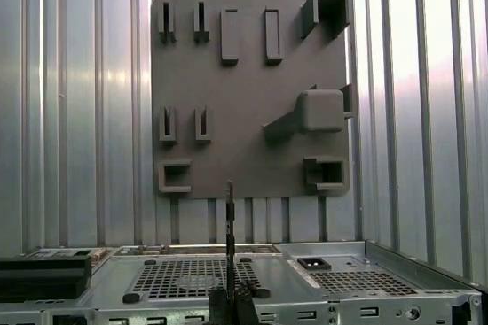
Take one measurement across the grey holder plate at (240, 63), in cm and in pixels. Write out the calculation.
True size ≈ 20.0 cm
Opposite edges: (152, 99), (350, 92)
Size in the image = √((350 - 152)² + (99 - 92)²) = 198 px
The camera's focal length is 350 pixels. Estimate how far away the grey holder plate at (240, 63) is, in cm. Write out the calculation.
Distance = focal length × true size / size in the image = 350 × 20.0 / 198 = 35.4 cm
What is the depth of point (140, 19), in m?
0.380
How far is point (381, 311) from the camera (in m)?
0.207
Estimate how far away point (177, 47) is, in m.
0.374
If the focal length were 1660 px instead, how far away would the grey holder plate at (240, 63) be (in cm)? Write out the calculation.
Distance = focal length × true size / size in the image = 1660 × 20.0 / 198 = 167.7 cm
